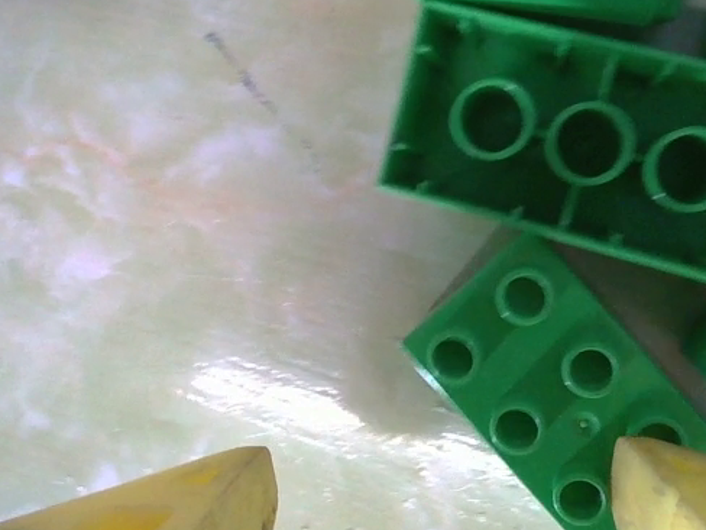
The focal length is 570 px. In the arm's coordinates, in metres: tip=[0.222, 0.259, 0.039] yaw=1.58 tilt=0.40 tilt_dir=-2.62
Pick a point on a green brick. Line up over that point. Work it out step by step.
Green brick: pixel (549, 377)
Spot straight below the gripper: (469, 407)
Gap right in the image ≈ 0.017 m
Gap up in the image ≈ 0.014 m
Image right, in the arm's axes = (cos(yaw), sin(yaw)) = (cos(1.58), sin(1.58)) = (-0.009, 1.000)
Image up, in the arm's axes = (-sin(yaw), cos(yaw)) = (-1.000, -0.009)
Move = gap right * image right + gap up * image up = 0.017 * (-0.009, 1.000) + 0.014 * (-1.000, -0.009) = (-0.014, 0.017) m
Goal = tip + move = (0.222, 0.259) + (-0.014, 0.017) = (0.208, 0.276) m
Distance to move = sqrt((-0.014)^2 + 0.017^2) = 0.022 m
Lined up already (within 0.02 m)? 0.022 >= 0.02, so no
